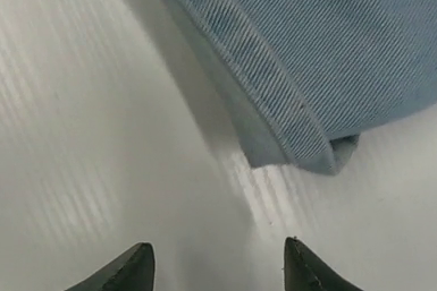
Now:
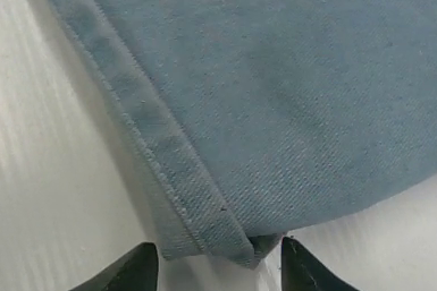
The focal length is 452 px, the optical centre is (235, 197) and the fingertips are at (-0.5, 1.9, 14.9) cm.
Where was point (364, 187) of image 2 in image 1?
[431, 82]
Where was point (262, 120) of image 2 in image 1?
[325, 23]
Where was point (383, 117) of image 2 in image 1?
out of view
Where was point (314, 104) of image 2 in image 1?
[376, 3]
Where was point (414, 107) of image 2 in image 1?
out of view
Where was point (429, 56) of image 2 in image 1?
out of view
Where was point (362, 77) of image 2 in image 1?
out of view
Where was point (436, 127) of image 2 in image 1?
out of view
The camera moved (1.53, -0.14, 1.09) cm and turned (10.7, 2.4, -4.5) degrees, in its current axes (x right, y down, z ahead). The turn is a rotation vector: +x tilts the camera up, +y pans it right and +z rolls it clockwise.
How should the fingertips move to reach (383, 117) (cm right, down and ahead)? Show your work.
In image 1: out of view, so can't triangulate
Depth by eye ~ 15.4 cm
Right of the camera = (x - centre x) * depth / focal length = (383 - 235) * 15.4 / 452 = 5.0 cm
Down from the camera = (y - centre y) * depth / focal length = (117 - 197) * 15.4 / 452 = -2.7 cm
From the fingertips = (right, down, depth) - fingertips = (5.0, -2.7, 15.4) - (-0.5, 1.9, 14.9) = (5.5, -4.6, 0.5) cm
If I closed now, would that point be between the fingertips? no
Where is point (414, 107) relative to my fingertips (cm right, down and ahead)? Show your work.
In image 1: out of view, so can't triangulate
Depth by eye ~ 15.8 cm
Right of the camera = (x - centre x) * depth / focal length = (414 - 235) * 15.8 / 452 = 6.3 cm
Down from the camera = (y - centre y) * depth / focal length = (107 - 197) * 15.8 / 452 = -3.1 cm
From the fingertips = (right, down, depth) - fingertips = (6.3, -3.1, 15.8) - (-0.5, 1.9, 14.9) = (6.8, -5.0, 0.9) cm
If I closed now, would that point be between the fingertips? no
